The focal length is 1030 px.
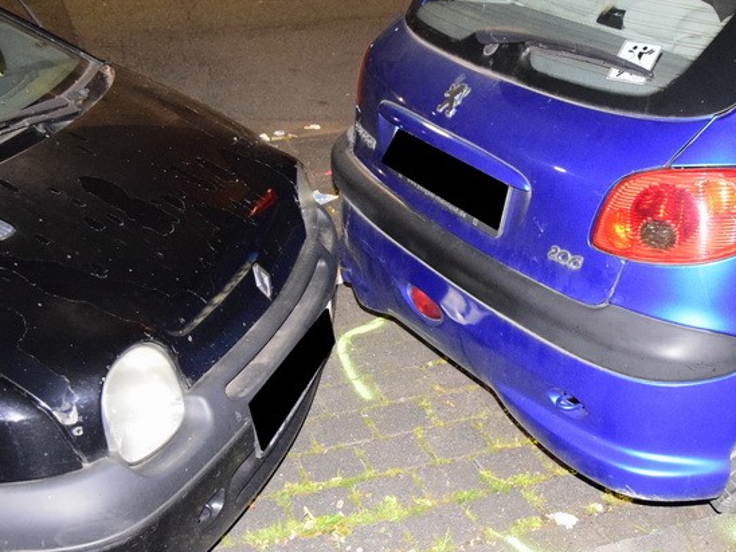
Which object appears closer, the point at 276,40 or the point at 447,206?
the point at 447,206

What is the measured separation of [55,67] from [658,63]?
1.90 metres

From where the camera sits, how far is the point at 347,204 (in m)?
3.24

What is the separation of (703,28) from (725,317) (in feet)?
2.62

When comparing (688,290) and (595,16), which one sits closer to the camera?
(688,290)

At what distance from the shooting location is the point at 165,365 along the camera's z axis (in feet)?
7.83

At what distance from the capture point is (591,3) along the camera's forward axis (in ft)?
9.78

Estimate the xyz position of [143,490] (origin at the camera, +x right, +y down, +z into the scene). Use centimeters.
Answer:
(-49, 47, 225)

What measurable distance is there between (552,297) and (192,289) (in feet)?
2.92

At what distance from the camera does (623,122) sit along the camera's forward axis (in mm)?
2479

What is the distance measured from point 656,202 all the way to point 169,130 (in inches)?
60.8

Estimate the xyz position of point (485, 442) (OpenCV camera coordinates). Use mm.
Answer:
(383, 542, 3347)

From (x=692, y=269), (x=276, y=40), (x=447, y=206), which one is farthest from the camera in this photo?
(x=276, y=40)

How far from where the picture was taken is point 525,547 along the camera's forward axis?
291 centimetres

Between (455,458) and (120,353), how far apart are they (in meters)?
1.34

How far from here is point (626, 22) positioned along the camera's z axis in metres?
2.83

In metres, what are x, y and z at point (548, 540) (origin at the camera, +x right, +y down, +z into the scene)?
(0.52, 0.76, 2.94)

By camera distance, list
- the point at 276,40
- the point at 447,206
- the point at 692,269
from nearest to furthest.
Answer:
the point at 692,269 < the point at 447,206 < the point at 276,40

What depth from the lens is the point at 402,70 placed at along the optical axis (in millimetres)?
3080

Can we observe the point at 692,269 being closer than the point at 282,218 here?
Yes

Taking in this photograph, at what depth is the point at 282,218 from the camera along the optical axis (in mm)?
3012

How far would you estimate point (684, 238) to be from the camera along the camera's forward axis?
2.36m

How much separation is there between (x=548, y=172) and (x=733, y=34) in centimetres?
56
